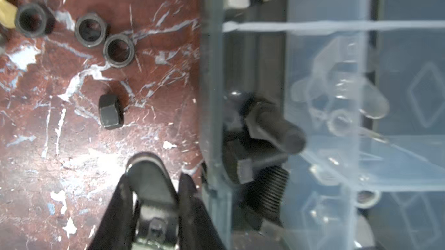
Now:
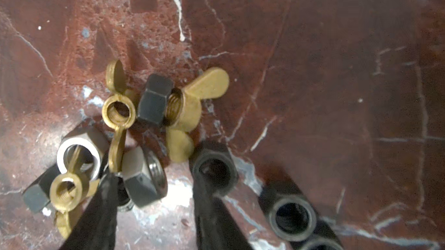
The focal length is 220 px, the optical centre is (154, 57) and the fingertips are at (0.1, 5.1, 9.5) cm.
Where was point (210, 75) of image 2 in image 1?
out of view
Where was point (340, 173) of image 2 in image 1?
out of view
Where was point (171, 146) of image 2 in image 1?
out of view
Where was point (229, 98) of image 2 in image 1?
out of view
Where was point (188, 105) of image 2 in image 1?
out of view
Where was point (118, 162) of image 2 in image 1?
out of view
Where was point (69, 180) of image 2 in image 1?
out of view
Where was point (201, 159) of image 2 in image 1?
[18, 16]
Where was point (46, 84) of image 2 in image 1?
out of view
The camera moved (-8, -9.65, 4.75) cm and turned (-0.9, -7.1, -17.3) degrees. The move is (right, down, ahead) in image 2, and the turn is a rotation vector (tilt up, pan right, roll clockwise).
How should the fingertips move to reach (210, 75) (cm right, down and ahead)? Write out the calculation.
Match in image 1: out of view, so can't triangulate
Depth by eye ≈ 10.3 cm
Right of the camera = (x − centre x) × depth / focal length = (210 − 154) × 10.3 / 220 = 2.6 cm
Down from the camera = (y − centre y) × depth / focal length = (75 − 57) × 10.3 / 220 = 0.8 cm
Offset = (right, down, depth) − fingertips = (2.6, 0.8, 10.3) − (0.1, 5.1, 9.5) = (2.5, -4.3, 0.8) cm
Would closing now pinch that exact spot? no
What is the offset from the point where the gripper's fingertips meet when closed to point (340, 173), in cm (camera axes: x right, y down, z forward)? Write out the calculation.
Match in image 1: out of view, so can't triangulate
Depth by eye ≈ 10.7 cm
Right of the camera ≈ 9.1 cm
Down from the camera ≈ 5.3 cm
Offset = (right, down, depth) − fingertips = (9.1, 5.3, 10.7) − (0.1, 5.1, 9.5) = (9.0, 0.2, 1.2) cm
Would closing now pinch that exact spot? no
